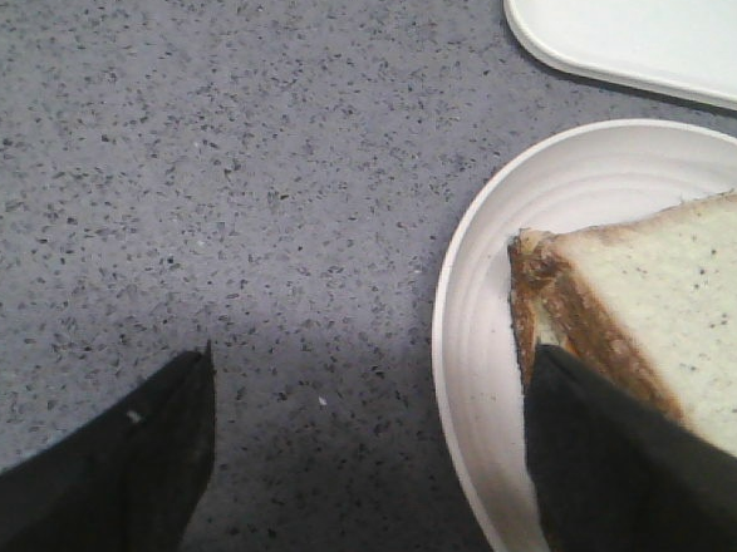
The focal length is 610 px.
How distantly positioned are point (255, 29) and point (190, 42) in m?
0.03

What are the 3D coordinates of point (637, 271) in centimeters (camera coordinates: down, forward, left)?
(-0.1, 19.2, -8.3)

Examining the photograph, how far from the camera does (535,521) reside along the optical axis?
199 millimetres

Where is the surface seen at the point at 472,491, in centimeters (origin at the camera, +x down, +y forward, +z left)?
(5.9, 17.3, -2.9)

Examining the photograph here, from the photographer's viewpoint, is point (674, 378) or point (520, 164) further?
point (520, 164)

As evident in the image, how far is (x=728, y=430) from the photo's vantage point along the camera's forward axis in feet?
0.55

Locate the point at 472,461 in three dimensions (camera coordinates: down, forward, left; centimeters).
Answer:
(5.5, 18.7, -3.1)

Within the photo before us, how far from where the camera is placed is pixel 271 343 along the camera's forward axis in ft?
0.68

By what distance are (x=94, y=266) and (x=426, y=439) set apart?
0.12m

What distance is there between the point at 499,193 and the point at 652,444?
0.492 feet

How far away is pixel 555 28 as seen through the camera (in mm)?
287

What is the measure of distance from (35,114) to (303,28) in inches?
4.30

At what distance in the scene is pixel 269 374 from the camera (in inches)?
7.98

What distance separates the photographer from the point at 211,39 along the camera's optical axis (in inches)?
9.65

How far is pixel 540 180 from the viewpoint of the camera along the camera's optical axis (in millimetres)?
234

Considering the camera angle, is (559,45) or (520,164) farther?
(559,45)

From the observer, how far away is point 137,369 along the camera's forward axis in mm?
195

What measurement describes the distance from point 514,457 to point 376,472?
0.05 m

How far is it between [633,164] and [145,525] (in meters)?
0.23

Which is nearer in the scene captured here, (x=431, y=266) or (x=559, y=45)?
(x=431, y=266)

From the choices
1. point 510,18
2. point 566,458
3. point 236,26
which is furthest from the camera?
point 510,18

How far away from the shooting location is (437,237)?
234 mm

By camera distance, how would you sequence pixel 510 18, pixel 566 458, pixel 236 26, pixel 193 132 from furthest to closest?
pixel 510 18
pixel 236 26
pixel 193 132
pixel 566 458
